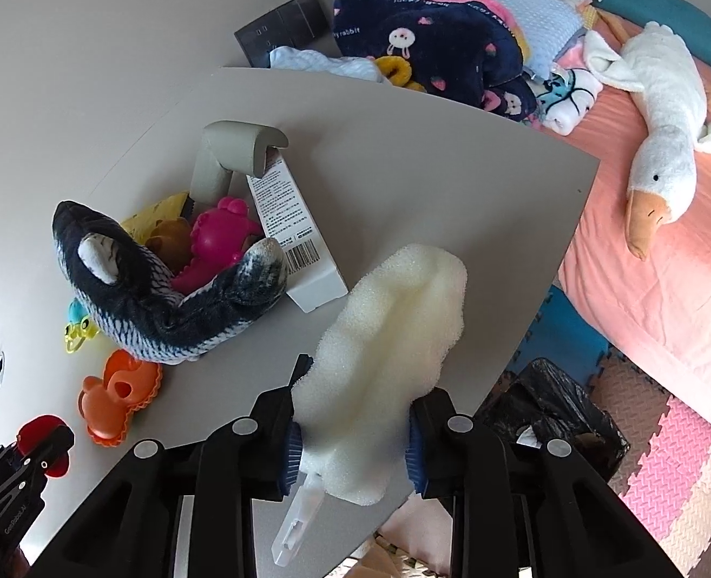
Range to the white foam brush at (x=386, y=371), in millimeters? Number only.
86
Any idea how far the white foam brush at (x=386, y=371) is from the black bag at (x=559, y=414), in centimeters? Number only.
76.3
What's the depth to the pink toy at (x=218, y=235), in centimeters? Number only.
16.8
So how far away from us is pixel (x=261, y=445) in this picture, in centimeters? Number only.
7.3
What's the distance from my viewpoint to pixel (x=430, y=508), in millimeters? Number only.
704
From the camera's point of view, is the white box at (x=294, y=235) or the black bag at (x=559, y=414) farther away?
black bag
